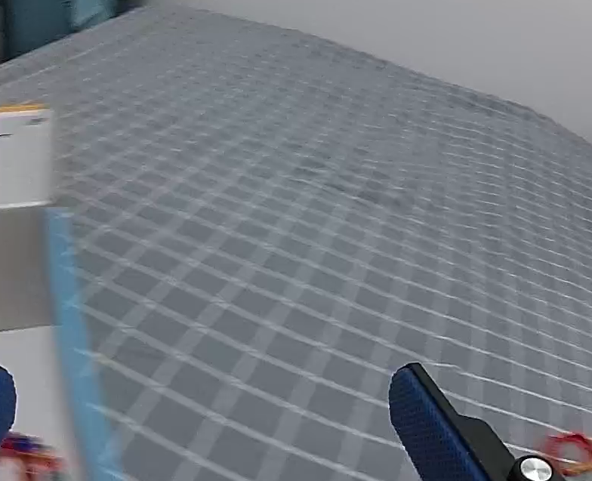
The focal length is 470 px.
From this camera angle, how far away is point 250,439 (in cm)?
30.5

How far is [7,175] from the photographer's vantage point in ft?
1.437

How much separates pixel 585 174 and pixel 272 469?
3.210 feet

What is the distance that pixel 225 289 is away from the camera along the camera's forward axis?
0.427 meters

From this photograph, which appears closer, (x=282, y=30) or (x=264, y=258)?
(x=264, y=258)

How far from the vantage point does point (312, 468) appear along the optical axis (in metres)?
0.298

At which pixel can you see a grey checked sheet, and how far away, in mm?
(346, 203), 630 mm

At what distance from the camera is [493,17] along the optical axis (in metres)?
0.994

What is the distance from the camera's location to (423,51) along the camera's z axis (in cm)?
109.6

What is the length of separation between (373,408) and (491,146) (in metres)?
0.742

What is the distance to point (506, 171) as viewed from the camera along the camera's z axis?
2.819 feet

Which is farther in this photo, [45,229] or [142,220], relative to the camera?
[142,220]

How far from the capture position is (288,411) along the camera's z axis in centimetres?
33.4

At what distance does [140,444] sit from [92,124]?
1.745 feet

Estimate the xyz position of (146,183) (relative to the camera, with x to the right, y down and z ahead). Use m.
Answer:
(-0.183, -0.072, 0.549)

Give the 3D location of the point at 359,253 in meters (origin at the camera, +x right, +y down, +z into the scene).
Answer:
(0.074, 0.015, 0.538)

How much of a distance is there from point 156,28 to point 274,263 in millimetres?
856

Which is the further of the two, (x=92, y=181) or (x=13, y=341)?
(x=92, y=181)
